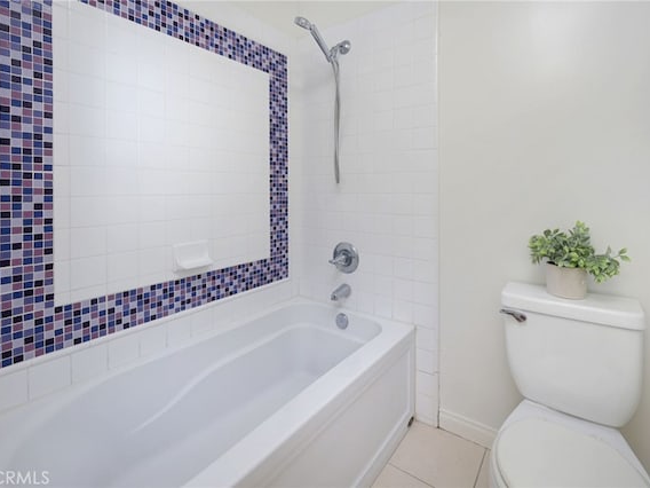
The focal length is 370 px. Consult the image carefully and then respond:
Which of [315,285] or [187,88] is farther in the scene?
[315,285]

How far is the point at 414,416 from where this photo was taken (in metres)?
1.97

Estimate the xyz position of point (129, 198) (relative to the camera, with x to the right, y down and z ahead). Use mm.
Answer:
(-810, -188, 1541)

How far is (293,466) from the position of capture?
3.80 ft

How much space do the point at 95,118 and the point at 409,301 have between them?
1630 mm

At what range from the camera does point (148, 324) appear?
1.62 meters

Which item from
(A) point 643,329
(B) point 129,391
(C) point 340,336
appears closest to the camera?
(A) point 643,329

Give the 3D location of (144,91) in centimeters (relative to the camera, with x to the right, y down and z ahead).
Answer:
(-76, -64, 156)

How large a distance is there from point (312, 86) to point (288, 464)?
199 centimetres

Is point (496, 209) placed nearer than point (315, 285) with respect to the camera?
Yes

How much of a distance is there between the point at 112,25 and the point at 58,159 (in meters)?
0.58

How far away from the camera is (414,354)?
1947 millimetres

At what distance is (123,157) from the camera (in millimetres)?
1507

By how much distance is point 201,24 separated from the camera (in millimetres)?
1771

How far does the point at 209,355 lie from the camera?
5.87 feet

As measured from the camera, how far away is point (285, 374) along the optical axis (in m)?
2.12

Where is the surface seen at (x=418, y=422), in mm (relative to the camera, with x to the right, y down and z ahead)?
(497, 946, 1963)

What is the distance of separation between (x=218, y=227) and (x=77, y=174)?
66cm

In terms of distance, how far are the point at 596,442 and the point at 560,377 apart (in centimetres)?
23

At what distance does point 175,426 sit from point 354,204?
140 centimetres

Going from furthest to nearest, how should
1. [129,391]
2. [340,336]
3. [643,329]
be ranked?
[340,336]
[129,391]
[643,329]

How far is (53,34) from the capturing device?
1.31 meters

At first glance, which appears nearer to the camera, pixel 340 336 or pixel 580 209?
pixel 580 209
